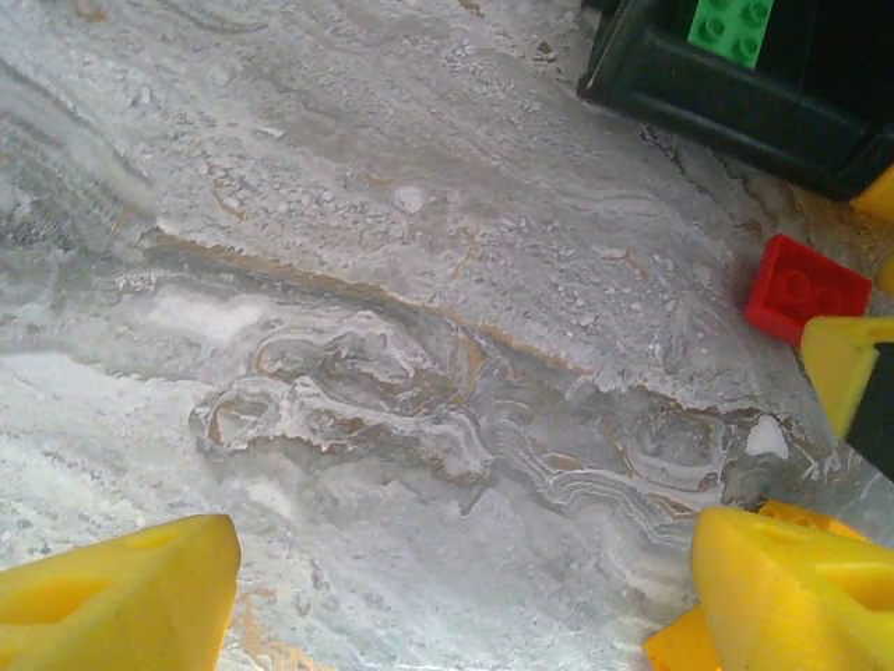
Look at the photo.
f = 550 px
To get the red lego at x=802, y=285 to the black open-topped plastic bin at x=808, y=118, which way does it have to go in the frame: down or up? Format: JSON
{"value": "up"}

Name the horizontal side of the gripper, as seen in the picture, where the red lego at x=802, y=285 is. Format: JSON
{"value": "right"}

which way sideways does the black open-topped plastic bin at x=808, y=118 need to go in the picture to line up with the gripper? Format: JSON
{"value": "left"}

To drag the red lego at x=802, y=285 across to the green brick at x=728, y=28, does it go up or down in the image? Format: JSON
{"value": "up"}

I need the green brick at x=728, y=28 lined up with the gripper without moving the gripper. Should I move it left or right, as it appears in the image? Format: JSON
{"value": "left"}

